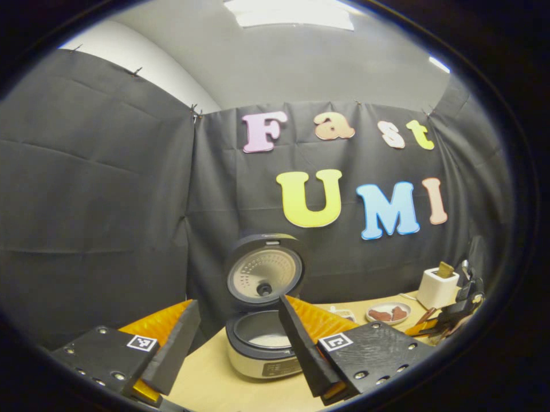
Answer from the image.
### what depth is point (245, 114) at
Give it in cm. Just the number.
122.6

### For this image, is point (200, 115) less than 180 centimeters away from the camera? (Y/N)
Y.

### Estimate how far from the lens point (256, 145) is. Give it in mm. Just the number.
1121

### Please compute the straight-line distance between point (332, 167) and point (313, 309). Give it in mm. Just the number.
990

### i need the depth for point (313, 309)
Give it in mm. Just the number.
120

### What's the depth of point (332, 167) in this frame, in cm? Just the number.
100.1

